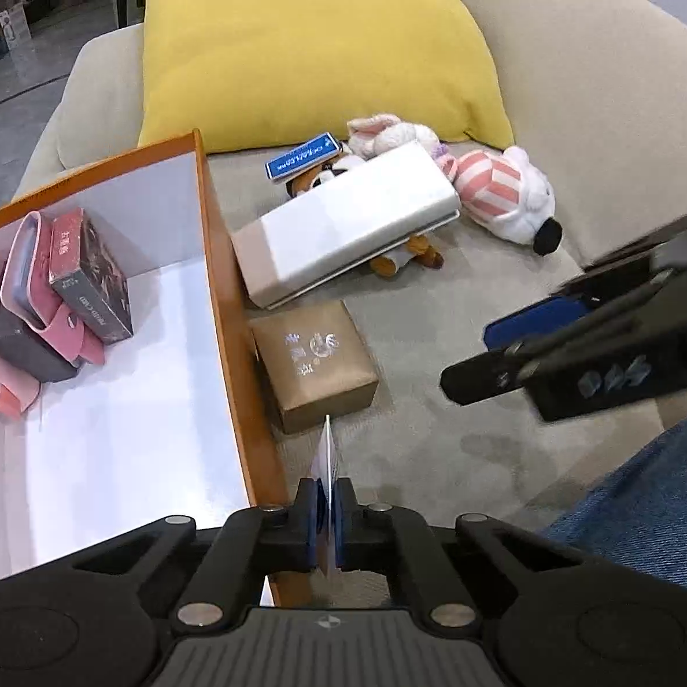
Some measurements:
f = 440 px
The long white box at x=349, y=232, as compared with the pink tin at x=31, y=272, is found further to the right in the image.
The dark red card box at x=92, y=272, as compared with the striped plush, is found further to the left in the image.
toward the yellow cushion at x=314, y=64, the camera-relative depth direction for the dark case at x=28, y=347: farther
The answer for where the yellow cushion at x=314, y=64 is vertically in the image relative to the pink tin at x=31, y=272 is up.
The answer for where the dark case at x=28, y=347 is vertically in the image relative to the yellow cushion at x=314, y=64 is down.
